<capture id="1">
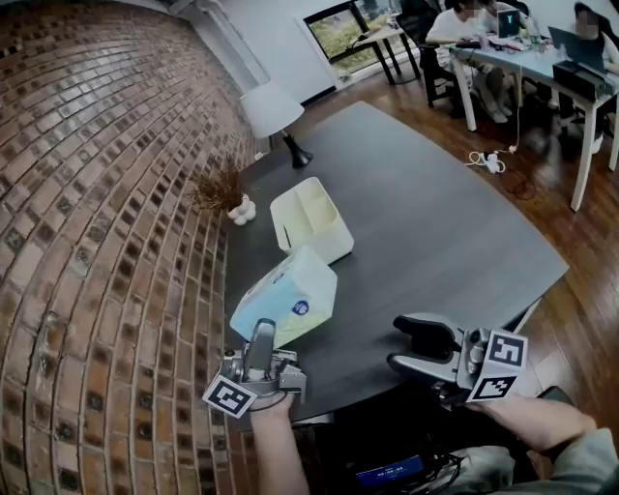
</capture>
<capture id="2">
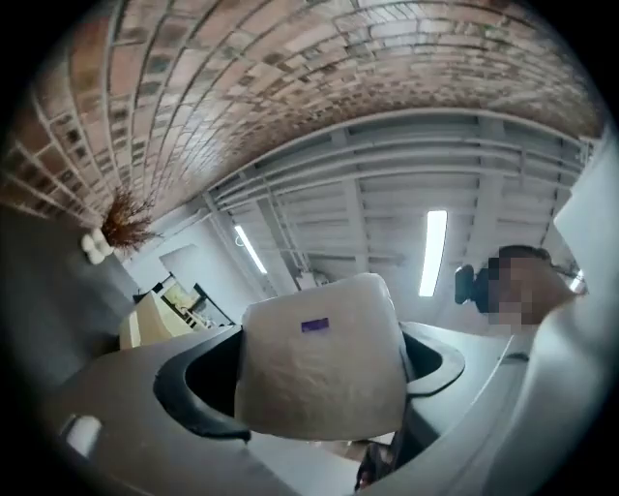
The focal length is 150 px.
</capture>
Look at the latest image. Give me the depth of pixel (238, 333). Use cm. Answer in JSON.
{"result_cm": 8.4}
